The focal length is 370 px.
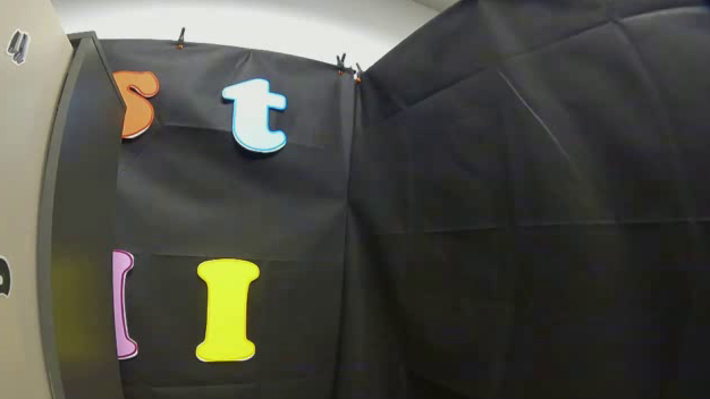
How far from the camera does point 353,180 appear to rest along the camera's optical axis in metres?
0.561

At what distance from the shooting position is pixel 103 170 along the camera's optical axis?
0.247 metres

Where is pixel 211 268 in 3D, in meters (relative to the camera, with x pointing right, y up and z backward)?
(-0.179, -0.095, -0.424)

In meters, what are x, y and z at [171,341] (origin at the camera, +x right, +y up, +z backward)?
(-0.222, -0.193, -0.372)

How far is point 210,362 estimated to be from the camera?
0.392m

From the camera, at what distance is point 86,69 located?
184mm

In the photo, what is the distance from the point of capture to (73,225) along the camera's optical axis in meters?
0.179

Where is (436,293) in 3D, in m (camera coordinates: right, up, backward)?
(0.090, -0.109, -0.373)

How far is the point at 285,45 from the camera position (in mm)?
633

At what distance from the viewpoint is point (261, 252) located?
466 mm

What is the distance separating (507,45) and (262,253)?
1.353 ft

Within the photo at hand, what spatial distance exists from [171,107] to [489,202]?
1.355 feet

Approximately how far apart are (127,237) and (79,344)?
0.238 meters

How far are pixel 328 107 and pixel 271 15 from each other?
1.042 feet

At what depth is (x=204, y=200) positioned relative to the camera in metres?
0.440

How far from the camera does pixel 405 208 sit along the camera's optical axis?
44.6cm

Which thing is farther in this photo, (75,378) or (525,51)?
(525,51)

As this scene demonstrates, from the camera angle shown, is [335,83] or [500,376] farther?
[335,83]

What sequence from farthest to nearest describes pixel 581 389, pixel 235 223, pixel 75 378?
1. pixel 235 223
2. pixel 581 389
3. pixel 75 378

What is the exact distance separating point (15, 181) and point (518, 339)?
369mm

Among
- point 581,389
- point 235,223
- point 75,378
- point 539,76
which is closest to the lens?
point 75,378

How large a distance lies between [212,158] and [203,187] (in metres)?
0.049
